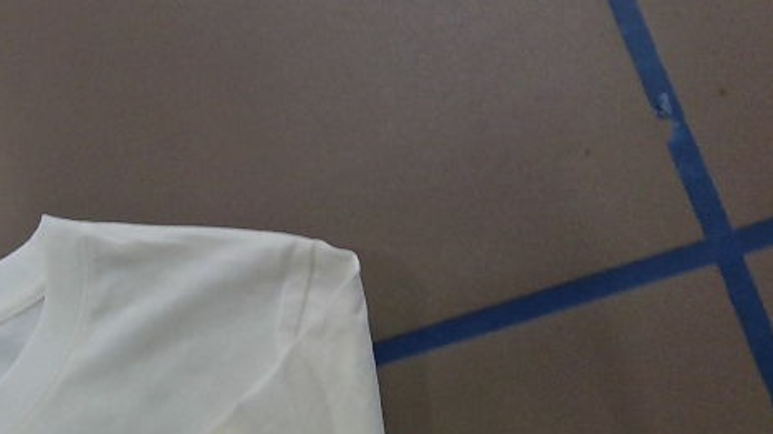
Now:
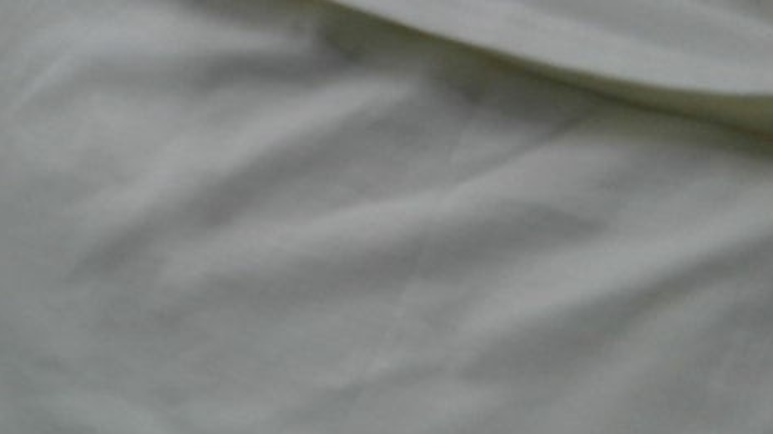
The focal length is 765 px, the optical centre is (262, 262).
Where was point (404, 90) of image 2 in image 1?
out of view
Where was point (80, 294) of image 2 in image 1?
out of view
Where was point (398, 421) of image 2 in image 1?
out of view
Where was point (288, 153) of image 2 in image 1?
out of view
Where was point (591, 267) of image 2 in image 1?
out of view
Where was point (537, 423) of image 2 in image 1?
out of view
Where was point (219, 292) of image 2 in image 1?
out of view
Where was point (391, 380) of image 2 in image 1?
out of view
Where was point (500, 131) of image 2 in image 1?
out of view
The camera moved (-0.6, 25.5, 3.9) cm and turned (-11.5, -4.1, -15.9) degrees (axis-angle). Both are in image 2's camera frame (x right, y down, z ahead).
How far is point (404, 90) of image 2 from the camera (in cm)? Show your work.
In image 1: out of view, so can't triangulate
Depth by eye ≈ 28.5 cm
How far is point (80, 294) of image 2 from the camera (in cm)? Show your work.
In image 1: out of view, so can't triangulate
Depth by eye ≈ 32.1 cm
